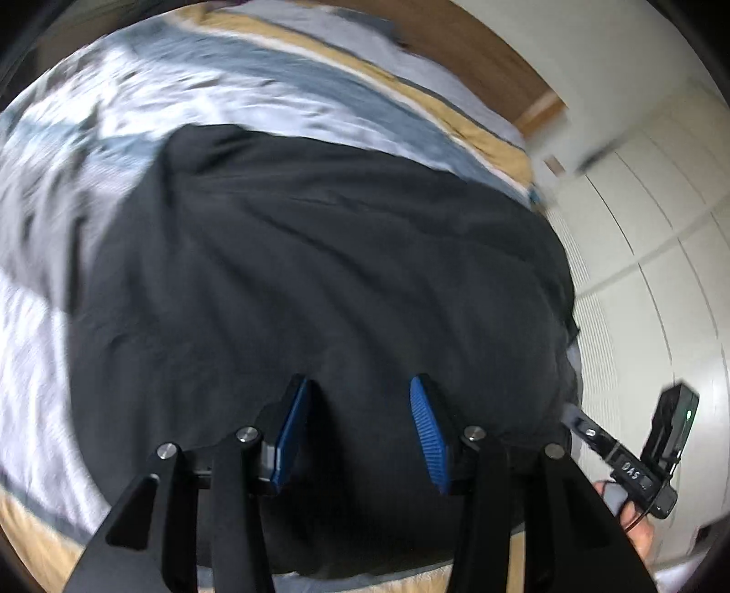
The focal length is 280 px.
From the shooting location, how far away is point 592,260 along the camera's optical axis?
113.3 cm

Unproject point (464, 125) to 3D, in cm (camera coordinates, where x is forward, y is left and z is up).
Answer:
(88.9, -40.8, 71.7)

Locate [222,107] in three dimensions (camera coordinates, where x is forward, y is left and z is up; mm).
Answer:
(340, 232, 333)

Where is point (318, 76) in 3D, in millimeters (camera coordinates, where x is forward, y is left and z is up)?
(545, 111, 602)

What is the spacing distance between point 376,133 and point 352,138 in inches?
3.67

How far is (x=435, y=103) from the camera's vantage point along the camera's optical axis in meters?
0.826

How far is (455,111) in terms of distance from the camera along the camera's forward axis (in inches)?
33.79

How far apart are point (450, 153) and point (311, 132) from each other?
48.2 cm

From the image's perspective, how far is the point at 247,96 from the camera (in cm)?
38.1

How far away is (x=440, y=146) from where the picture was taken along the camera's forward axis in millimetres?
690

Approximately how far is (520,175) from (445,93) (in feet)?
1.530

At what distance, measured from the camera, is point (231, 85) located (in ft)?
1.229

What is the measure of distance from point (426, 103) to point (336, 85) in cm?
42.7

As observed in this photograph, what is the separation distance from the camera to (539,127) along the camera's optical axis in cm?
105.8

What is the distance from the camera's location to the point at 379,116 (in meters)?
0.579

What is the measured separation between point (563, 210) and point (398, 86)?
4.337 ft

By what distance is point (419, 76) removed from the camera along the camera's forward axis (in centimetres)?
79.7
